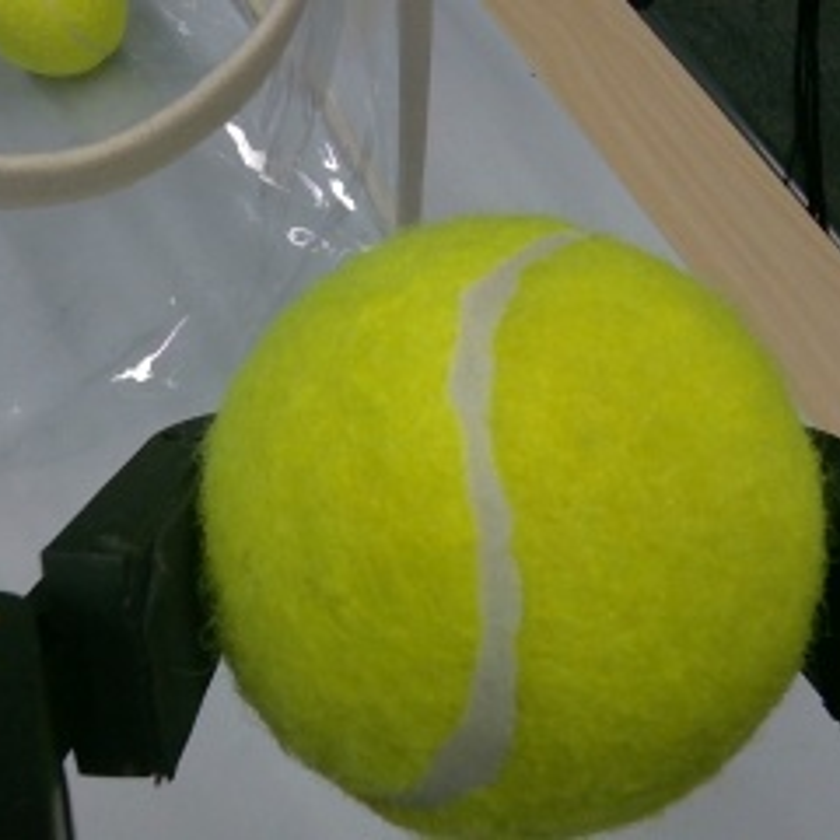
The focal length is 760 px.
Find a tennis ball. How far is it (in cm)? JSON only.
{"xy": [512, 509], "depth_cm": 5.9}
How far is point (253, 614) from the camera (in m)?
0.069
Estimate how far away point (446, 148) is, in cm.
37.4
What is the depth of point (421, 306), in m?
0.067
